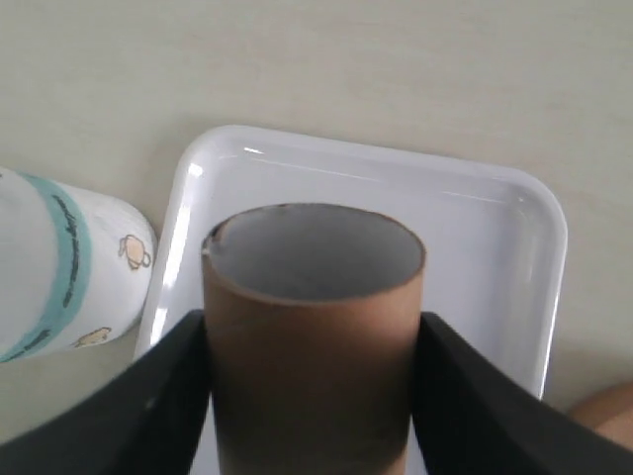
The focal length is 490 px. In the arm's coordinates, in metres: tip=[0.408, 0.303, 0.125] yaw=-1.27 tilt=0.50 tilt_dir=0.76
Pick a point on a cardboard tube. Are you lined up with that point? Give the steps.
Cardboard tube: pixel (311, 388)
Where the gripper would land: (312, 346)
Offset right in the picture ≈ 0.008 m
Offset up in the picture ≈ -0.001 m
Picture right, in the arm's axes = (cos(yaw), sin(yaw)) = (cos(-1.27), sin(-1.27)) = (0.296, -0.955)
Picture up, in the arm's axes = (-sin(yaw), cos(yaw)) = (0.955, 0.296)
Move = offset right · picture right + offset up · picture up = 0.008 · (0.296, -0.955) + (-0.001) · (0.955, 0.296) = (0.001, -0.008) m
New position = tip + move = (0.408, 0.303) + (0.001, -0.008) = (0.409, 0.295) m
Distance to move = √(0.001² + (-0.008)²) = 0.008 m
Lined up (within 0.02 m)? 0.008 < 0.02, so yes
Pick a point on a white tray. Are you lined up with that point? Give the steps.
White tray: pixel (491, 227)
Where the gripper would land: (312, 346)
Offset right in the picture ≈ 0.058 m
Offset up in the picture ≈ 0.039 m
Picture right, in the arm's axes = (cos(yaw), sin(yaw)) = (cos(-1.27), sin(-1.27)) = (0.296, -0.955)
Picture up, in the arm's axes = (-sin(yaw), cos(yaw)) = (0.955, 0.296)
Move = offset right · picture right + offset up · picture up = 0.058 · (0.296, -0.955) + 0.039 · (0.955, 0.296) = (0.054, -0.044) m
New position = tip + move = (0.408, 0.303) + (0.054, -0.044) = (0.462, 0.259) m
Distance to move = √(0.054² + (-0.044)²) = 0.070 m
Lined up (within 0.02 m)? 0.070 ≥ 0.02, so no
